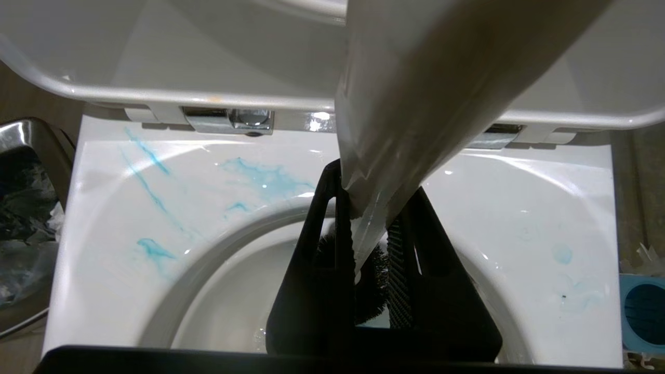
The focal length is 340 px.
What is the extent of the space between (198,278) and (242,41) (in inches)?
7.04

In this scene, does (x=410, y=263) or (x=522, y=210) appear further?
(x=522, y=210)

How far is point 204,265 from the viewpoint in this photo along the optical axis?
0.814 ft

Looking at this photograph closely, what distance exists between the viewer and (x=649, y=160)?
666mm

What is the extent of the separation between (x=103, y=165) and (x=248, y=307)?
0.585 feet

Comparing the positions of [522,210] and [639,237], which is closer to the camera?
[522,210]

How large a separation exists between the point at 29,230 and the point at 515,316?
0.570 m

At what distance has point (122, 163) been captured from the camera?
0.779 feet

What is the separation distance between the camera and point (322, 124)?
0.237m

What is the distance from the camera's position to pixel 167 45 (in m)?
0.170

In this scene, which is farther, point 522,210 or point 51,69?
point 522,210

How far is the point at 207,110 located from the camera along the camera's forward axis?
222 mm

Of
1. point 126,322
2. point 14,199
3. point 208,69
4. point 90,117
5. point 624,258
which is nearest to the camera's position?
point 208,69

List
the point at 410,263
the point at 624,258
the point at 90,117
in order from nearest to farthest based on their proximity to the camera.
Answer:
the point at 410,263
the point at 90,117
the point at 624,258

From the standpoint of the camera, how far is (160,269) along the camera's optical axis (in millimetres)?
225

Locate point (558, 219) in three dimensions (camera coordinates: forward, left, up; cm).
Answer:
(24.1, -16.3, -2.3)

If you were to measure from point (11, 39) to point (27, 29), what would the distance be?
0.016 metres

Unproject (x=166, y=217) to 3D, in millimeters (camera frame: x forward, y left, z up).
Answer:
(231, 117, -20)

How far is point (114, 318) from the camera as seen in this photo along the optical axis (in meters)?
0.217

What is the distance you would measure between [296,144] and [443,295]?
7.29 inches

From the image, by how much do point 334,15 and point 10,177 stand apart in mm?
489

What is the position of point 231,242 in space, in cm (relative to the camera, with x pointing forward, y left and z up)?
(25.1, 7.7, -4.1)

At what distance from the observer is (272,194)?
237mm
